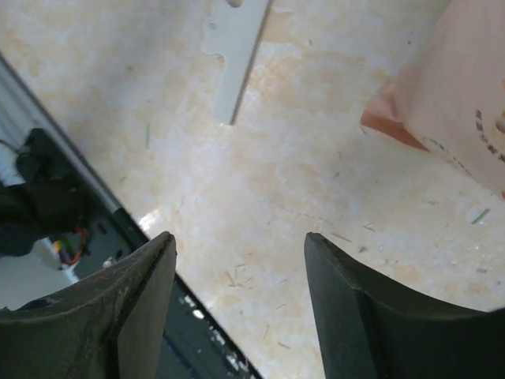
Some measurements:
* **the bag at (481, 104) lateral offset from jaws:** 8.9 cm to the right
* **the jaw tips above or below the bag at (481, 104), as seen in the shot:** below
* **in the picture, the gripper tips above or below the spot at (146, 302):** above
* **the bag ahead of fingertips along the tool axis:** 2.4 cm
